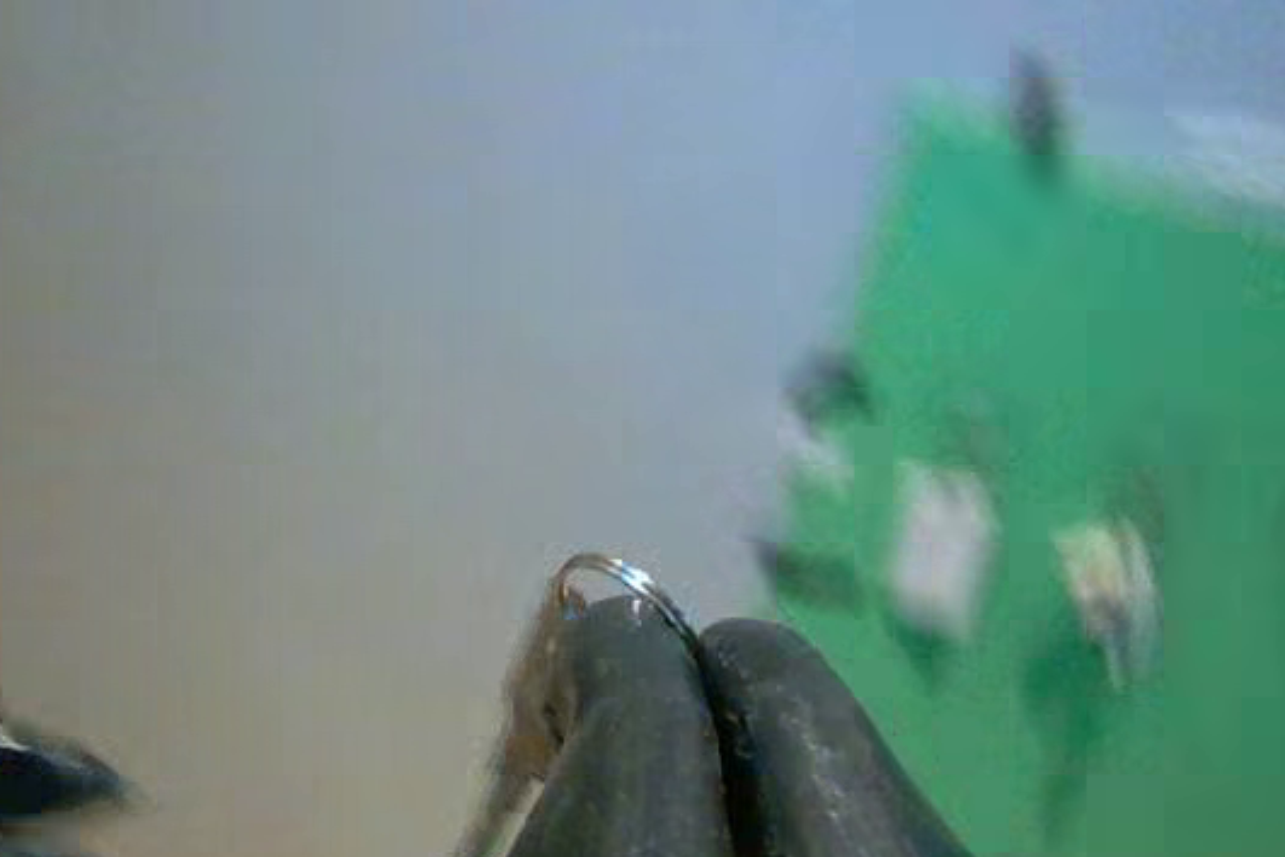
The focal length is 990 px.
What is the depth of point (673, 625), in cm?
9.0
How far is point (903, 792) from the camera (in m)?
0.07
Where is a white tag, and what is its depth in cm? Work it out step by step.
Position in the image: (947, 531)
Edges: (934, 635), (951, 469)
Size in the image = √((951 − 934)² + (635 − 469)²) = 167 px
Actual size ≈ 10.2 cm
Depth = focal length × actual size ÷ size in the image = 990 × 10.2 ÷ 167 = 60.5 cm
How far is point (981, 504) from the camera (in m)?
0.55
